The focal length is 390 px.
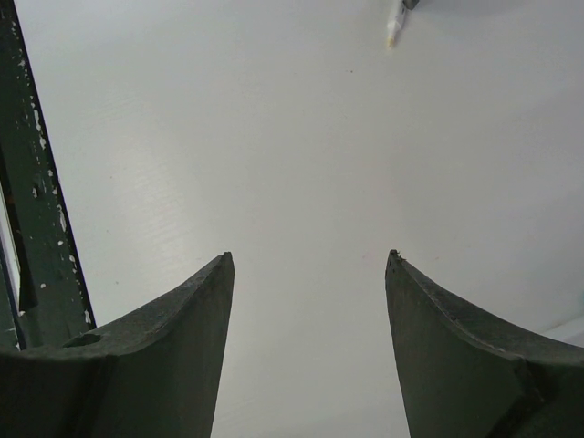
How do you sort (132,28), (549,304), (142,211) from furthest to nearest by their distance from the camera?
1. (132,28)
2. (142,211)
3. (549,304)

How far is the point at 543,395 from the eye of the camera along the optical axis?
1.94 inches

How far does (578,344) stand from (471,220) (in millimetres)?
124

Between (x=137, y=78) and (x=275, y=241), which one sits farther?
(x=137, y=78)

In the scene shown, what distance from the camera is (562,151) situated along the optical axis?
310 mm

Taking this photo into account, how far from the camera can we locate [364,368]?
307mm

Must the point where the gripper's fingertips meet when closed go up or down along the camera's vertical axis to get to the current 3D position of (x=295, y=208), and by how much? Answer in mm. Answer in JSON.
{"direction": "up", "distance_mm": 26}

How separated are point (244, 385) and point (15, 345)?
195 millimetres

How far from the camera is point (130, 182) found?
352mm

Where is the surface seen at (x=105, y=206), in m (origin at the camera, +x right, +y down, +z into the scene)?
(-0.163, -0.011, 0.352)

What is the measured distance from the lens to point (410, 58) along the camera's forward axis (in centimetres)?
33.6

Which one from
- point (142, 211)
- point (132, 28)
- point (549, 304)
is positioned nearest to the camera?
point (549, 304)

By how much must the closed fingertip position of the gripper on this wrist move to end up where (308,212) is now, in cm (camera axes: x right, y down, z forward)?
(0.7, -2.3, 18.0)

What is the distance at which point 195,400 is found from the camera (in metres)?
0.101

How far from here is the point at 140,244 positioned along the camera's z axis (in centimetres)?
34.4

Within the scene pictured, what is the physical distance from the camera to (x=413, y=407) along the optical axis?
0.344 ft

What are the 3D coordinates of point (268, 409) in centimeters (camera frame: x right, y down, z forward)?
(-1.8, 15.1, 31.2)

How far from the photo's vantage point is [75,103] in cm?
36.9

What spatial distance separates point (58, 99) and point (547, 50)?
0.437 meters

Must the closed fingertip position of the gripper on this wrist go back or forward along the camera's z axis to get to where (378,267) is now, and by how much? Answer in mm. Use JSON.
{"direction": "forward", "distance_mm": 167}

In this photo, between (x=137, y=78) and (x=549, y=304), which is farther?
(x=137, y=78)

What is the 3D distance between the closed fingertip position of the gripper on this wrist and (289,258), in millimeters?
177

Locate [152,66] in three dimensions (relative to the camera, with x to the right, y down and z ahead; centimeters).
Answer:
(-12.6, -13.9, 36.5)

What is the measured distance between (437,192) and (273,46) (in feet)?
0.633

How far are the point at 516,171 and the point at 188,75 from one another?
0.971ft

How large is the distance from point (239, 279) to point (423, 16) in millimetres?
280

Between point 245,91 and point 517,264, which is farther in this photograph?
point 245,91
